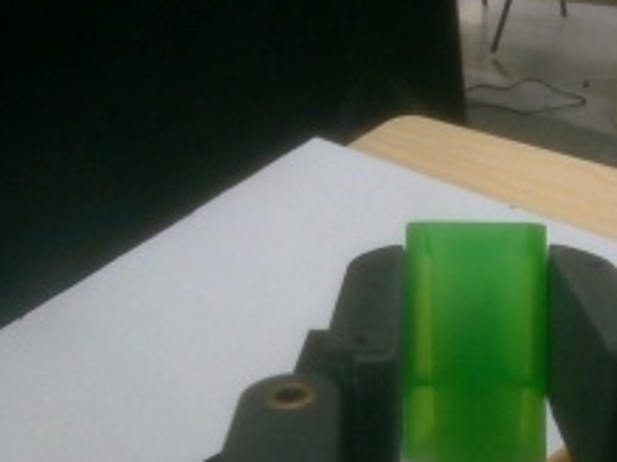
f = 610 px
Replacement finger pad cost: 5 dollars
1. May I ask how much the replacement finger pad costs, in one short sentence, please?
The replacement finger pad costs 5 dollars.
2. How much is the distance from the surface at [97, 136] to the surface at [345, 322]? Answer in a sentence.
A string stretched from the surface at [97, 136] to the surface at [345, 322] would measure 914mm.
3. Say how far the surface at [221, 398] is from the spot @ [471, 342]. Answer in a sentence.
The surface at [221, 398] and the spot @ [471, 342] sit about 243mm from each other.
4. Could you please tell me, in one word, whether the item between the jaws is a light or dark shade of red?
Green
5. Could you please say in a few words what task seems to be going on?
Gripping and holding an object
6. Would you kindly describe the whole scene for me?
A dark gripper is holding a translucent green object above a white, sheet-like surface on a light wooden table. The area to the upper left is almost entirely black. In the upper right corner, a floor is visible with a thin dark cable and some slender legs, perhaps from furniture.
